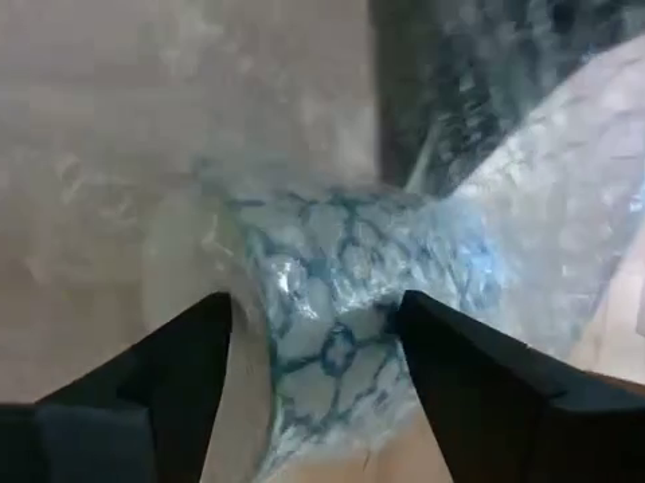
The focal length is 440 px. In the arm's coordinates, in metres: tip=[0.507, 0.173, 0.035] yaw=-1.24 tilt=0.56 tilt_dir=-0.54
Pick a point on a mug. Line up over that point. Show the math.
Mug: at (321, 337)
Going straight down, the gripper lands at: (329, 317)
Offset right in the picture ≈ -0.010 m
Offset up in the picture ≈ -0.002 m
Picture right, in the arm's axes = (cos(yaw), sin(yaw)) = (cos(-1.24), sin(-1.24)) = (0.325, -0.946)
Picture up, in the arm's axes = (-sin(yaw), cos(yaw)) = (0.946, 0.325)
Move = offset right × picture right + offset up × picture up = -0.010 × (0.325, -0.946) + (-0.002) × (0.946, 0.325) = (-0.005, 0.009) m
Goal = tip + move = (0.507, 0.173) + (-0.005, 0.009) = (0.502, 0.182) m
Length of the move = √((-0.005)² + 0.009²) = 0.010 m
Lined up before moving (within 0.02 m)? 0.010 < 0.02, so yes
